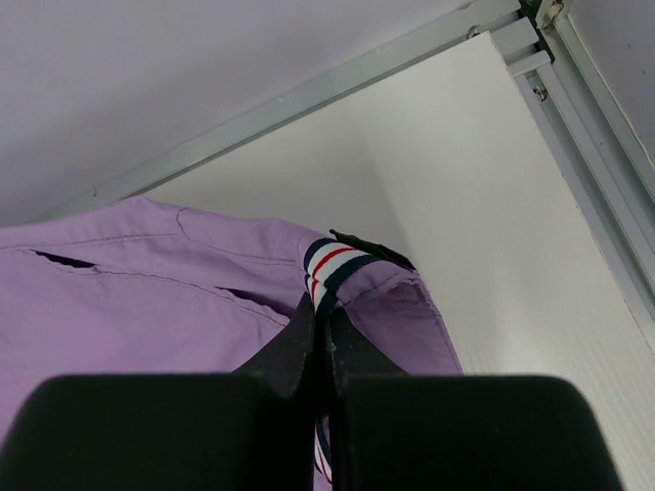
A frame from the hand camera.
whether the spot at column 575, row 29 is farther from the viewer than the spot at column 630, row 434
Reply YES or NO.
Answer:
YES
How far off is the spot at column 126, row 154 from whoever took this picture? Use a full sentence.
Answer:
The depth of the spot at column 126, row 154 is 33.2 cm.
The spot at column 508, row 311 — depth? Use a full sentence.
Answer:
Seen from the camera, the spot at column 508, row 311 lies at a depth of 25.2 cm.
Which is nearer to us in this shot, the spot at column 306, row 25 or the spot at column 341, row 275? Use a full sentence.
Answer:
In this photo, of the spot at column 306, row 25 and the spot at column 341, row 275, the one closer to the camera is the spot at column 341, row 275.
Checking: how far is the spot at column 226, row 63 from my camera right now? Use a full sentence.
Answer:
The range from the camera to the spot at column 226, row 63 is 27.4 cm.
